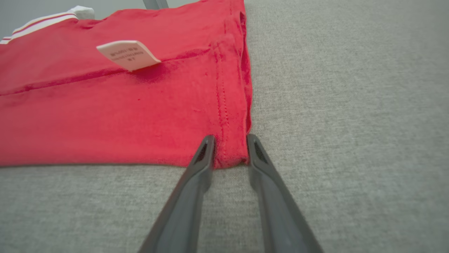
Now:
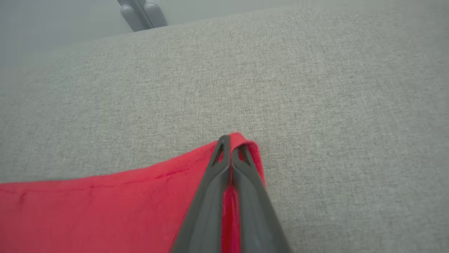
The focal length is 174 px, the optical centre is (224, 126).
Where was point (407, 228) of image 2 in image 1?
[371, 56]
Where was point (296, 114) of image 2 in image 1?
[278, 16]
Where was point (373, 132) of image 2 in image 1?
[336, 20]
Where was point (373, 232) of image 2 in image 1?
[341, 57]
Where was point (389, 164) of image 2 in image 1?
[350, 30]
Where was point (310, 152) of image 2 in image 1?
[289, 28]
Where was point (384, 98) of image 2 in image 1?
[344, 8]
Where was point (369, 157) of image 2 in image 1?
[334, 28]
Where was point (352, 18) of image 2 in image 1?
out of view
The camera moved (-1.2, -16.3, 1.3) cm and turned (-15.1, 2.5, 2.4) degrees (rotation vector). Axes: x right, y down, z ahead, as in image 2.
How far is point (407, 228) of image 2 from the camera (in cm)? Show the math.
Same point in image 1: (371, 56)
Lens distortion: too large to triangulate
Estimated depth ≈ 10.8 cm
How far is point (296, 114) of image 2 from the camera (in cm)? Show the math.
Same point in image 1: (278, 16)
Lens distortion: small
Without the rotation = (278, 16) rotated by (15.1, -2.5, -2.4) degrees = (275, -64)
Shift in y = -64 − 114 = -178 px
Pixels from centre = -64 − 126 = -190 px
Depth = (focal length × move down − pixels from centre × move ahead) ÷ shift = (174 × (-16.3) − (-190) × 1.3) ÷ (-178) = (-2836.2 − (-247)) ÷ (-178) = -2589.2 ÷ (-178) = 14.5 cm
